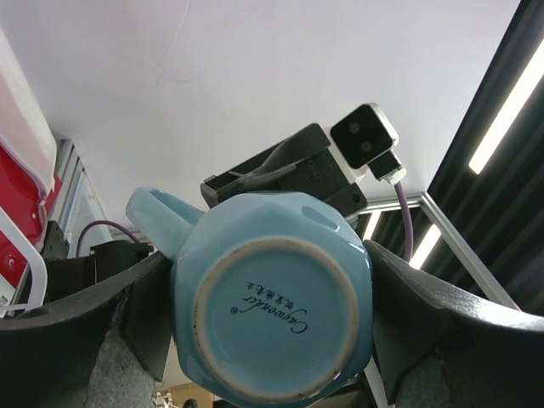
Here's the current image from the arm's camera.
Of the spot at 122,250 and the spot at 507,219, the lower depth value goes to the spot at 122,250.
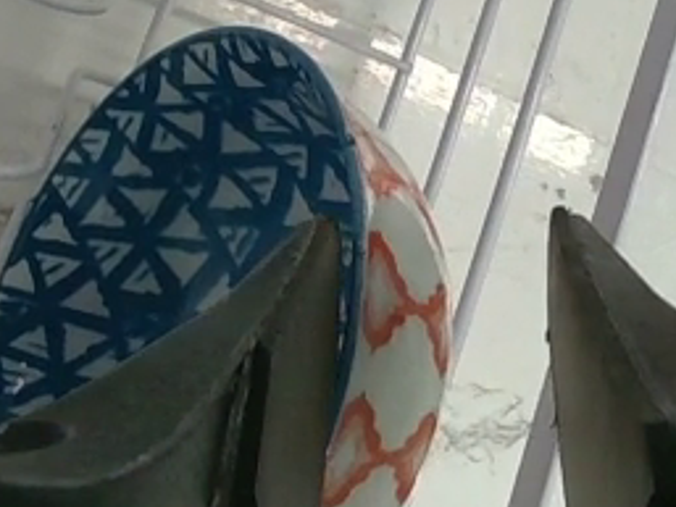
Of the spot at 503,400 and the spot at 11,14, the lower depth value goes to the spot at 11,14.
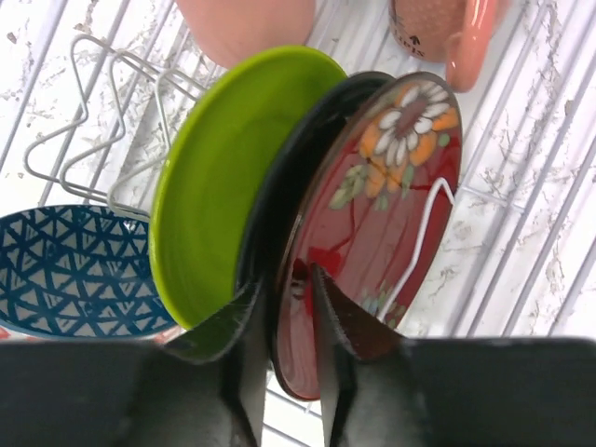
Of the spot at 142,108 and the spot at 70,209, the lower depth value goes to the spot at 70,209.
